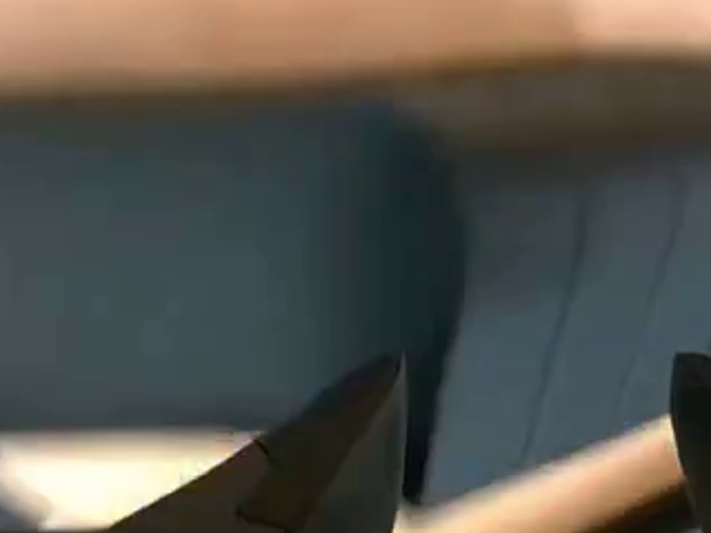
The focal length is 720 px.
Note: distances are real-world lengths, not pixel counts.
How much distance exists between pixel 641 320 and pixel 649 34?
67mm

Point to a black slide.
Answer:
[418,276]

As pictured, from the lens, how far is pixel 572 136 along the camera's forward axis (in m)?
0.14

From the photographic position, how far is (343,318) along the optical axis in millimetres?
157

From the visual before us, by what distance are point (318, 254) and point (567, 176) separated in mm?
52

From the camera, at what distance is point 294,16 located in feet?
0.47

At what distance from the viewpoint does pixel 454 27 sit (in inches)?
5.95

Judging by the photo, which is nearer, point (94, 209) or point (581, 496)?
point (94, 209)

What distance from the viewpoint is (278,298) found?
155 millimetres

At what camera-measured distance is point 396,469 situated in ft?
0.31

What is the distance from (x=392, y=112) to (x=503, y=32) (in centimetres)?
3.8

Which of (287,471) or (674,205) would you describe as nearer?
(287,471)

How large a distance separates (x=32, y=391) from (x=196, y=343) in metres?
0.04

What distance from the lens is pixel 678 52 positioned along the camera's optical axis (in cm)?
16.1

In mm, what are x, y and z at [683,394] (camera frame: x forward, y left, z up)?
(93, -45, -18)

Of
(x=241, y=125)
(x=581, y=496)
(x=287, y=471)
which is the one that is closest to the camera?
(x=287, y=471)

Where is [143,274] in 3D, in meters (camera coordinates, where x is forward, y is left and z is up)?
(0.150, 0.041, -0.001)

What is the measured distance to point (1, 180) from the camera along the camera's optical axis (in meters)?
0.14
